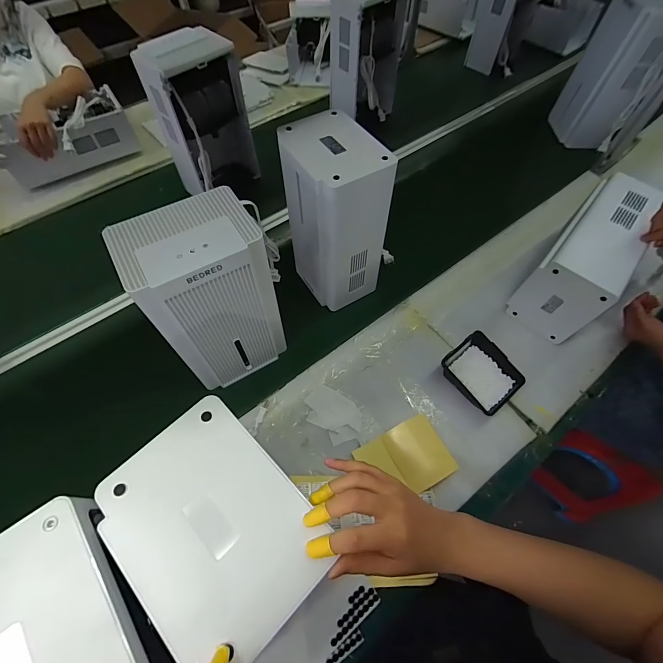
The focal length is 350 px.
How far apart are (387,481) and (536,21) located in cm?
194.8

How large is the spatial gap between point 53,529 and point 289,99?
1.406 metres

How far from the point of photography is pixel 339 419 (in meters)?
0.687

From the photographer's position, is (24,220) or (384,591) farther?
(24,220)

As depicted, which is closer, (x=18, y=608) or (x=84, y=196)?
(x=18, y=608)

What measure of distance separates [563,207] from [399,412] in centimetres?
70.3

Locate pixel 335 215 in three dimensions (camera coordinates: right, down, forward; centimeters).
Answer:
(0.7, -19.6, 58.6)

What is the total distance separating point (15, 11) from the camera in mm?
1036

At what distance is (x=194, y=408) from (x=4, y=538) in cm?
17.6

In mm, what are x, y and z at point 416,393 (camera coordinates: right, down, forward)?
(177, 131, 726)

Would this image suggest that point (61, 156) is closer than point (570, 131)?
Yes

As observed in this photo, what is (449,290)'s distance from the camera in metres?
0.842

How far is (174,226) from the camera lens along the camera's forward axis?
0.490 meters

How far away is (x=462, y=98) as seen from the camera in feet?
4.622

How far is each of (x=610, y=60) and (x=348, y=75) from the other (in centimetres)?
72.8

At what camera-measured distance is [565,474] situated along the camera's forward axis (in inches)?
43.97

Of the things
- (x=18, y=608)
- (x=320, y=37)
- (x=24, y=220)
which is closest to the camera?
(x=18, y=608)

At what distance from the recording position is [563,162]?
1152mm

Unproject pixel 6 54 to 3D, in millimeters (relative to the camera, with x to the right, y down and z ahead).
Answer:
(-986, -839, 1050)

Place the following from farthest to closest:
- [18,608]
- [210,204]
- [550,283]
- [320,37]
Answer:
[320,37] > [550,283] > [210,204] > [18,608]

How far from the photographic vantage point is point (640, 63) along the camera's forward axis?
3.085 feet

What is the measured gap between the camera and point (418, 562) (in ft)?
0.989

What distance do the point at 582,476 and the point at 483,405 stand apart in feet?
2.188
